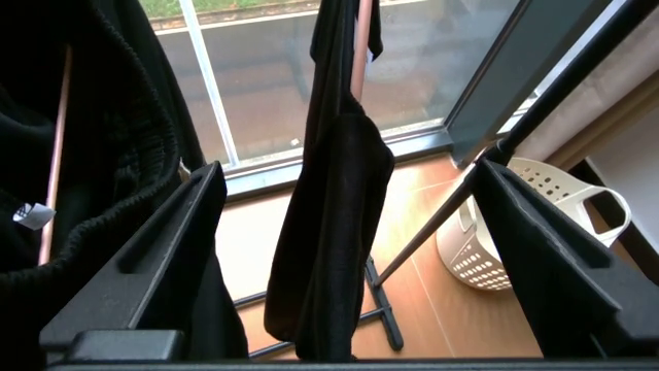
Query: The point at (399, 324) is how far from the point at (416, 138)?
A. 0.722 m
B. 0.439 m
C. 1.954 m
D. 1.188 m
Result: A.
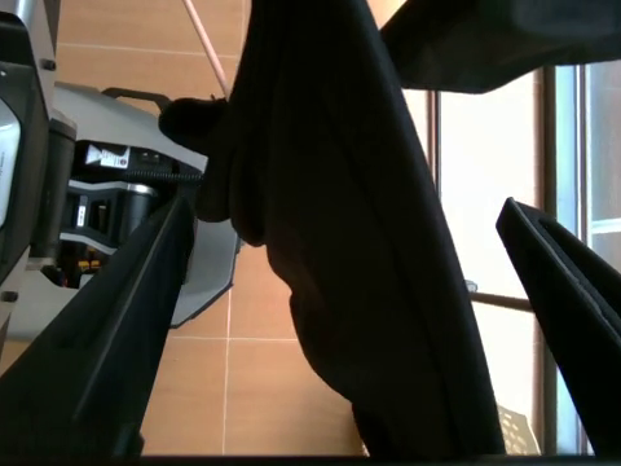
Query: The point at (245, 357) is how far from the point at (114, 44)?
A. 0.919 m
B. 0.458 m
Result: A.
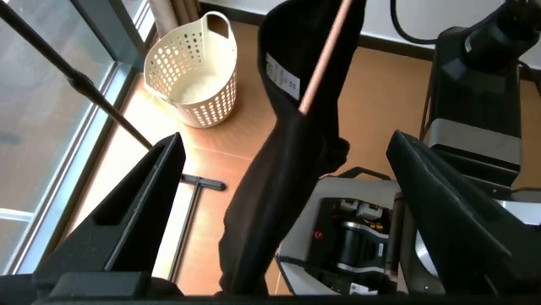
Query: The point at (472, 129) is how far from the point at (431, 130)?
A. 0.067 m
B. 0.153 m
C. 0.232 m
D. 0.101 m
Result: A.
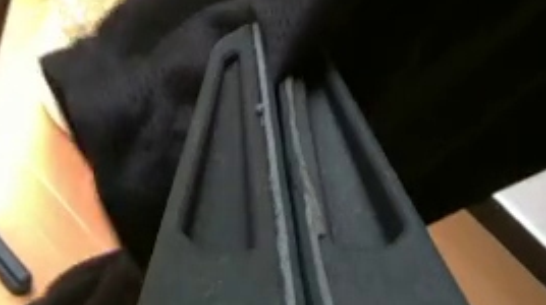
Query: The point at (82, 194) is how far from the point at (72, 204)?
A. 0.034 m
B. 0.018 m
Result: A.
